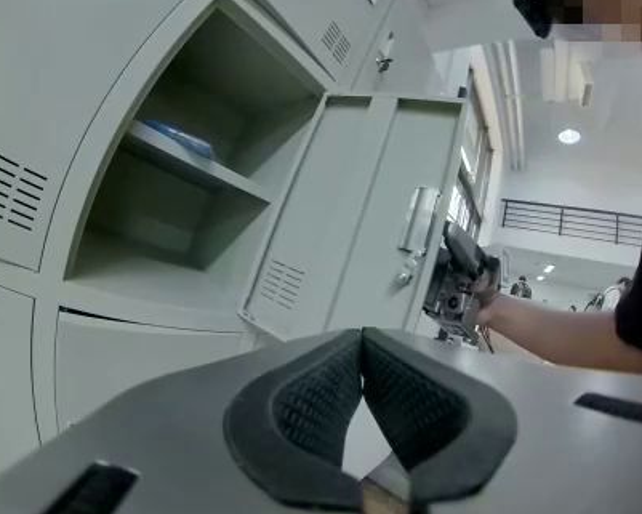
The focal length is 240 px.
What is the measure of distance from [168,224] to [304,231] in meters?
0.47

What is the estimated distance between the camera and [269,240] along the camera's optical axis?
39.7 centimetres

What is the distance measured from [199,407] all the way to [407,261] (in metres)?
0.29

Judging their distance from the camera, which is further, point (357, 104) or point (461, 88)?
point (461, 88)

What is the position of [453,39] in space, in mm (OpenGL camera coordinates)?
(830, 1415, -1029)

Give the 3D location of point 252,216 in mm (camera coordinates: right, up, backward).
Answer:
(-140, 78, -481)

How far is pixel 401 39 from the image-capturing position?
1.554 ft

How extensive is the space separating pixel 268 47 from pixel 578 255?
6386 mm

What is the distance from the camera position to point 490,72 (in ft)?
8.74

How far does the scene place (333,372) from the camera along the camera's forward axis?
0.306 feet

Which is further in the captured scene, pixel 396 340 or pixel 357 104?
pixel 357 104

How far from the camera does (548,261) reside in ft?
13.29

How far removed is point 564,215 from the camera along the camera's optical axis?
12.128 ft

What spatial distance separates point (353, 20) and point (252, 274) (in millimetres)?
549

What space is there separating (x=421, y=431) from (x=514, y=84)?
16.889 feet

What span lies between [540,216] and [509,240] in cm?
93.9

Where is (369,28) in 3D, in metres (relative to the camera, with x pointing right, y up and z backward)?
(0.092, 0.522, -0.397)

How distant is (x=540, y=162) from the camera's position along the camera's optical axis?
13.252ft

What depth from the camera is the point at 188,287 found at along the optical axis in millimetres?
421

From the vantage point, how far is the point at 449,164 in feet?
0.97

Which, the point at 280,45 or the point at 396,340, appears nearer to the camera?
the point at 396,340

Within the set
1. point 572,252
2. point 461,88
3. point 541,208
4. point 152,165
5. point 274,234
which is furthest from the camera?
point 541,208

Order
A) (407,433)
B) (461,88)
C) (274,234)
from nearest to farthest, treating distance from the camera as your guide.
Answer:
(407,433) < (274,234) < (461,88)
